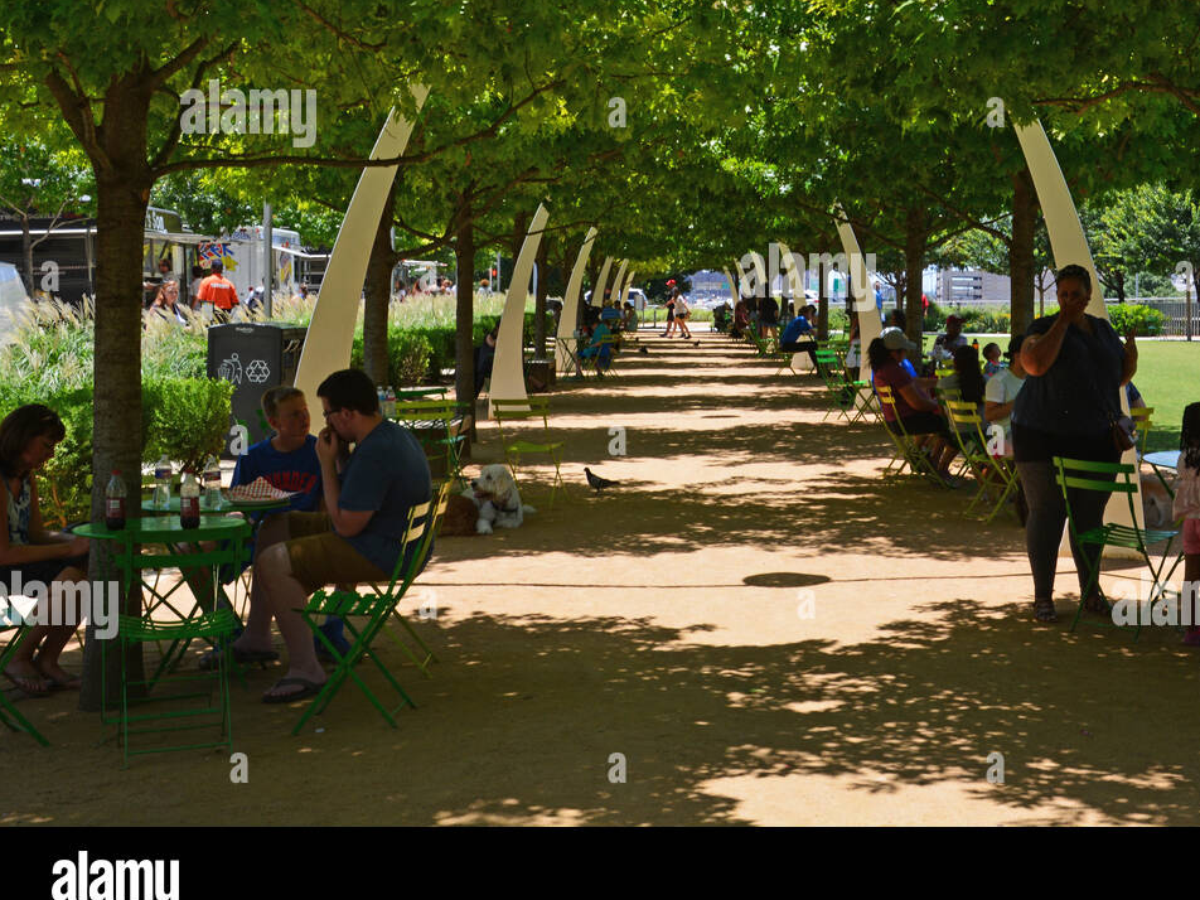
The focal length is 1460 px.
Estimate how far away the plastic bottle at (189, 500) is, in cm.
647.3
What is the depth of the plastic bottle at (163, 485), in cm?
733.6
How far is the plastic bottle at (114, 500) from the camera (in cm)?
635.5
